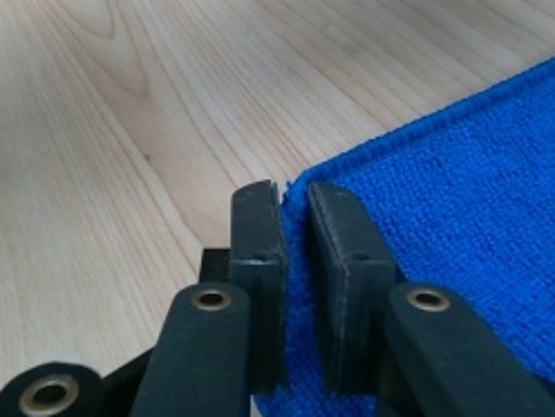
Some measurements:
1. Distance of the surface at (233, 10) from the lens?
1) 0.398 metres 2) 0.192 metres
2
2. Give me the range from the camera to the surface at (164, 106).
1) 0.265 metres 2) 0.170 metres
2
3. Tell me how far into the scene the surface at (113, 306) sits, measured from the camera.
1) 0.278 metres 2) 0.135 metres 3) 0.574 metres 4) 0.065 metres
2
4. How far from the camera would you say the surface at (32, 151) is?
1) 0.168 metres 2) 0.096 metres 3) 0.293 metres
1
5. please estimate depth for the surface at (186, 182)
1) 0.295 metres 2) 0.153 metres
2
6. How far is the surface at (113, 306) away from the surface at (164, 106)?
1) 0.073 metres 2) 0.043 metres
1
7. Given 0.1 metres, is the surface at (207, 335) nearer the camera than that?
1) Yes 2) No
1
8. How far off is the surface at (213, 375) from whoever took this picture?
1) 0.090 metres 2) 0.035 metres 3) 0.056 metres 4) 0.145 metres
3
